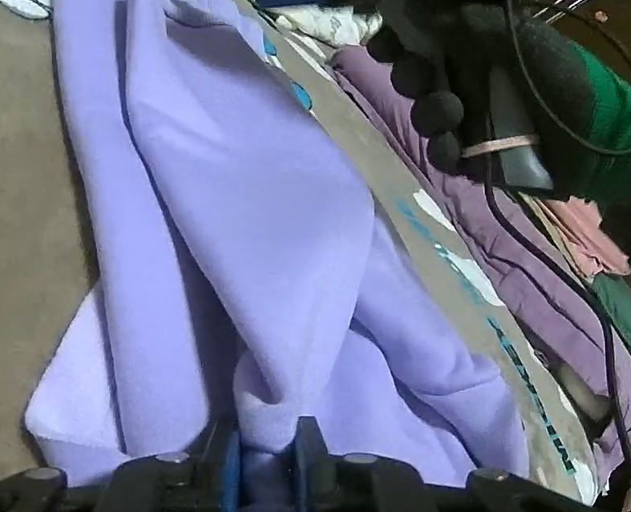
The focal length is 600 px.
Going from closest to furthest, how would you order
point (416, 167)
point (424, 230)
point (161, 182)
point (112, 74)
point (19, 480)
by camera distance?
point (19, 480)
point (161, 182)
point (112, 74)
point (424, 230)
point (416, 167)

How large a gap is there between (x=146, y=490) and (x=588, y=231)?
77.7cm

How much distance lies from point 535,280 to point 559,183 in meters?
0.384

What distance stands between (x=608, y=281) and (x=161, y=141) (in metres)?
0.682

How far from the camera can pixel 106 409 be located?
0.480 ft

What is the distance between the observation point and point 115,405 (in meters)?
0.150

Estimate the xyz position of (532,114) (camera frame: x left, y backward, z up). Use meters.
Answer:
(-0.105, -0.270, 0.069)

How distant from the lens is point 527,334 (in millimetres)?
611

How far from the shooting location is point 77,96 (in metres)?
0.226

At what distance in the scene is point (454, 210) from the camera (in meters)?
0.701

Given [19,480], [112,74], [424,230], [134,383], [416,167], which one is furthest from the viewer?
[416,167]

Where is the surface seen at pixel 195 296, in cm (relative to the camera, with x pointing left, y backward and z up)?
(3.7, -18.3, -1.2)

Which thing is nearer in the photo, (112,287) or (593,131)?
(112,287)

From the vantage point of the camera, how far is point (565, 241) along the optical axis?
74.0cm

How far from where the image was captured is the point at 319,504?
96 mm

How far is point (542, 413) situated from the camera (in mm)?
502

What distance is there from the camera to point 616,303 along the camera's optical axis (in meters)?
0.705

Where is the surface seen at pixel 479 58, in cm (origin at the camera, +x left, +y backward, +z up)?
(-7.9, -26.8, 9.4)

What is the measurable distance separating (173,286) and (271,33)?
1.780 ft

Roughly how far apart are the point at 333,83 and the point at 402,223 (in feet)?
0.809

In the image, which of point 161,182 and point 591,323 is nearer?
point 161,182

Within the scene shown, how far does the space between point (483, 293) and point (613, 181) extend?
320mm

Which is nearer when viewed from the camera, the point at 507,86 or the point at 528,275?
the point at 507,86
